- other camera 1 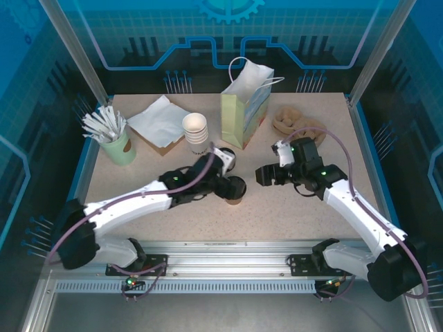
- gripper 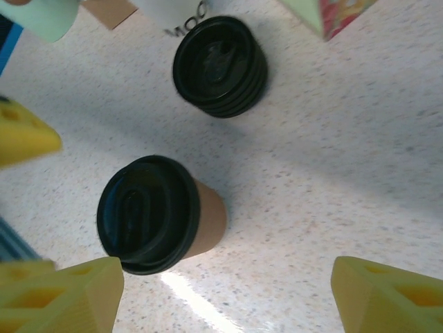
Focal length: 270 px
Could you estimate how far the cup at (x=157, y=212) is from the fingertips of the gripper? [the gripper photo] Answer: about 103 mm
